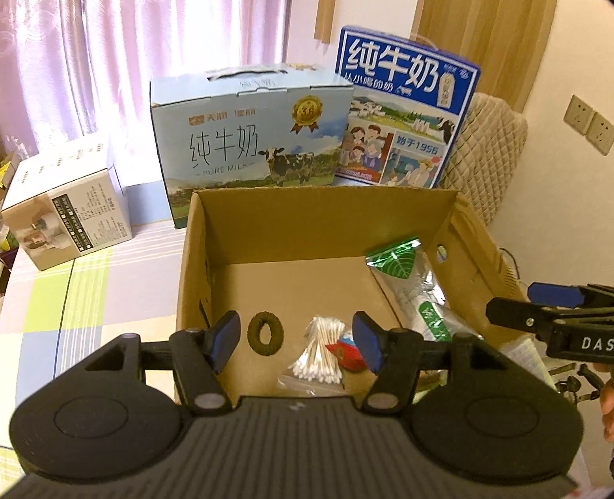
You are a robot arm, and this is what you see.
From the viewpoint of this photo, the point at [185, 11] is 0.801 meters away.
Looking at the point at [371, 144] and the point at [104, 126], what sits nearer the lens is the point at [371, 144].
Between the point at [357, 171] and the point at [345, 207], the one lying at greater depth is the point at [357, 171].
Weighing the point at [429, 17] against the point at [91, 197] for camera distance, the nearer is the point at [91, 197].
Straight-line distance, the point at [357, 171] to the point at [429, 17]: 0.349 meters.
